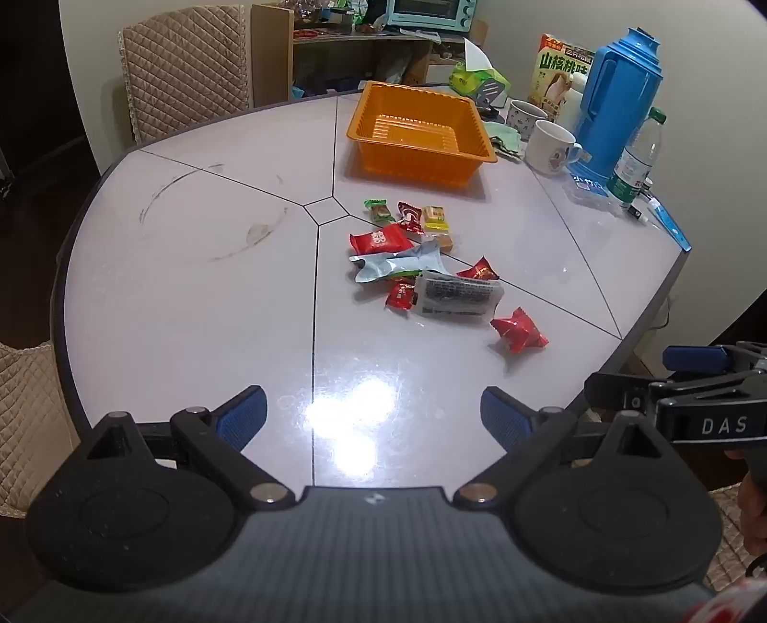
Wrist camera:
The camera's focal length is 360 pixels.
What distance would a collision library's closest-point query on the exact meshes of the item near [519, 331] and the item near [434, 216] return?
about 14.3 cm
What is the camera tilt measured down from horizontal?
about 54°
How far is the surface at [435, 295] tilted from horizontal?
about 73°
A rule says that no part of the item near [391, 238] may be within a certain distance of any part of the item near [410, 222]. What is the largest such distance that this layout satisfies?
about 1.4 cm
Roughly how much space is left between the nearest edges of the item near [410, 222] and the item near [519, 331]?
about 14.5 cm
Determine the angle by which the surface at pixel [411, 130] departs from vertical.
about 89°
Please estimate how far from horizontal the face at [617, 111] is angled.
about 86°
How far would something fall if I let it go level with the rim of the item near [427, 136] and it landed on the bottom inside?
about 6.6 cm
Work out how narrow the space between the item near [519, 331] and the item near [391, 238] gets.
about 12.6 cm
